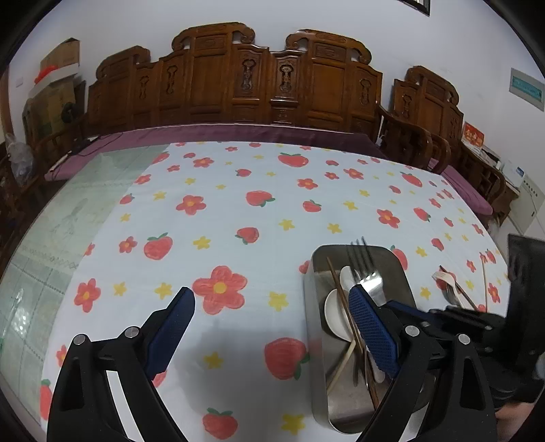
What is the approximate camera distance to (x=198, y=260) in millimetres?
279

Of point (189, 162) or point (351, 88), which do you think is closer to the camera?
point (189, 162)

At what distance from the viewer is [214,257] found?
0.937ft

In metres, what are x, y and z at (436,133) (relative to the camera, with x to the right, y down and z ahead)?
(1.195, -0.708, 1.043)

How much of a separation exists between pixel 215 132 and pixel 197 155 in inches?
21.10

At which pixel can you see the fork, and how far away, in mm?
[366,272], 252 mm

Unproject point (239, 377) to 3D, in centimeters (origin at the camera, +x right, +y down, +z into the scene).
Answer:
(-3.4, 15.2, 17.7)

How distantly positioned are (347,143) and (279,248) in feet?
2.95

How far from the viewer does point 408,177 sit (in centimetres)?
54.2

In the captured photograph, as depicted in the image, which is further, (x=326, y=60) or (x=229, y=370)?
(x=326, y=60)

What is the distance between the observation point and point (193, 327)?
0.21 meters

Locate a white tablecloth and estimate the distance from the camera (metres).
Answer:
(238,211), 0.359 metres

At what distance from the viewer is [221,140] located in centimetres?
87.1

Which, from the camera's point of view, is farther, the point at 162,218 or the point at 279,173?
the point at 279,173

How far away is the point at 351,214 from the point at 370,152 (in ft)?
2.45

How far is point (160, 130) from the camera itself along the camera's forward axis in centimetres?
99.6

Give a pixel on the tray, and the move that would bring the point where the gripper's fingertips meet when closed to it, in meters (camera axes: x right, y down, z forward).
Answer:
(318, 340), offset (0.043, 0.065, 0.039)

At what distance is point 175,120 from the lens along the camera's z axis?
107.8 cm

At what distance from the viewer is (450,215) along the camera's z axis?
1.394 feet

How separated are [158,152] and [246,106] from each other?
2.428ft
